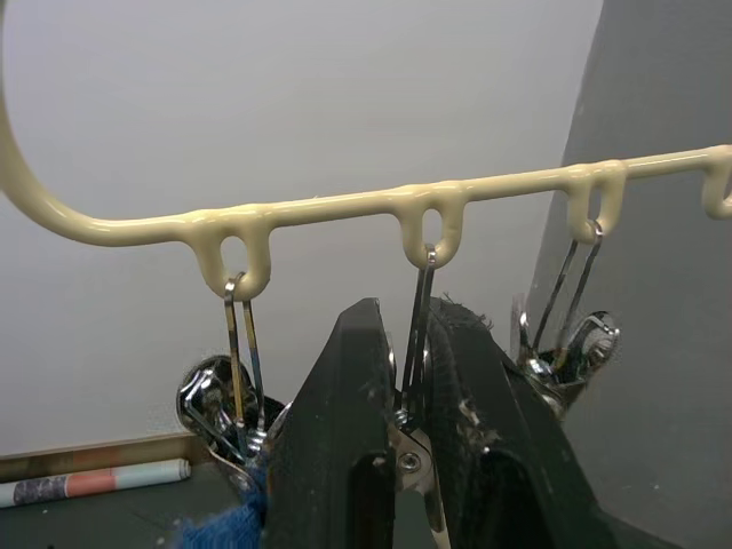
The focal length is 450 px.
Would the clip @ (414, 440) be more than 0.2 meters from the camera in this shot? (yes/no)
No.
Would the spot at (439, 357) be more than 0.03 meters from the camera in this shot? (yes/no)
Yes.
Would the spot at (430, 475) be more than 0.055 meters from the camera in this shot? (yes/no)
Yes.
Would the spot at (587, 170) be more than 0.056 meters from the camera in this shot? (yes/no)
Yes.
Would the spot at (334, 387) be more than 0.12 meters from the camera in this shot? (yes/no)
No.
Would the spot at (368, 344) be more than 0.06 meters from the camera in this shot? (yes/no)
Yes.
